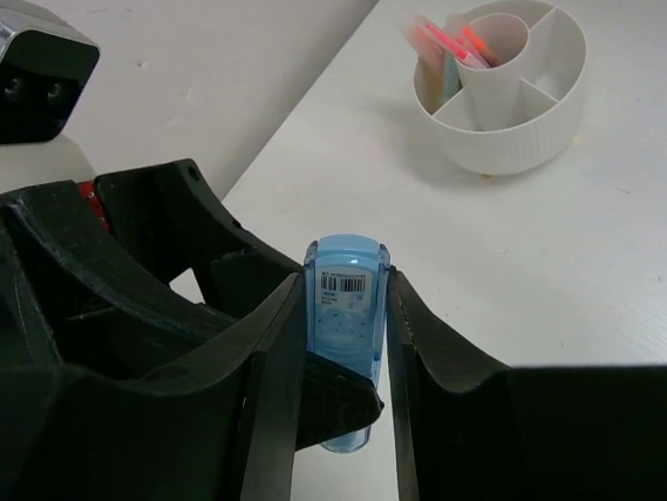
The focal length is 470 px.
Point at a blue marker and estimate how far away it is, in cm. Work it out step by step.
Pixel: (345, 297)
Opposite edges: (338, 363), (350, 236)
Apparent size = √((350 - 338)² + (363 - 236)²) = 128 px
Actual size ≈ 4.2 cm
Distance = focal length · actual size / apparent size = 470 · 4.2 / 128 = 15.4 cm
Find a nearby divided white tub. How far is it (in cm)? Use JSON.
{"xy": [504, 137], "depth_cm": 37.5}
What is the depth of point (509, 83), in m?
0.381
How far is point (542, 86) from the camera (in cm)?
43.7
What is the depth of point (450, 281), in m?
0.432
